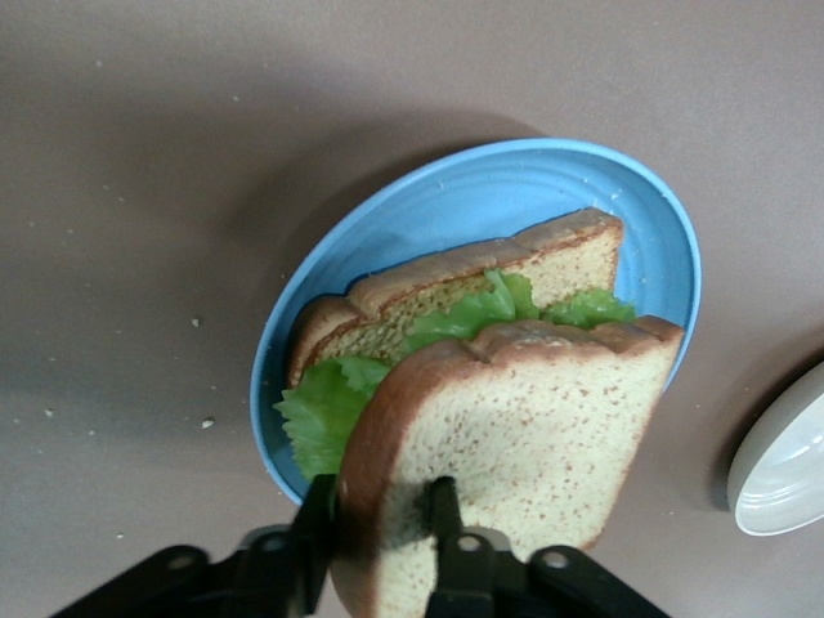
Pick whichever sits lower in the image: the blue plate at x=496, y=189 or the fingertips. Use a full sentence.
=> In the image, the fingertips appear lower than the blue plate at x=496, y=189.
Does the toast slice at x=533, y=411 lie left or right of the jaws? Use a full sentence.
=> To line up with the toast slice at x=533, y=411, the gripper must shift right.
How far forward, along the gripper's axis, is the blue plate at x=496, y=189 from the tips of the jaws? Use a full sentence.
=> Along the tool axis, the blue plate sits beyond the tool tip by 1.2 inches.
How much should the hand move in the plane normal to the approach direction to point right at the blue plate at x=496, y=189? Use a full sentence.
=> The in-plane displacement from the gripper axis to the blue plate at x=496, y=189 amounts to 1.6 inches to the right and 4.2 inches up.
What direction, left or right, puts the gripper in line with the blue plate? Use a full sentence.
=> Horizontally, the blue plate is offset from the gripper to the right.
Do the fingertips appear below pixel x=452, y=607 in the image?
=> No.
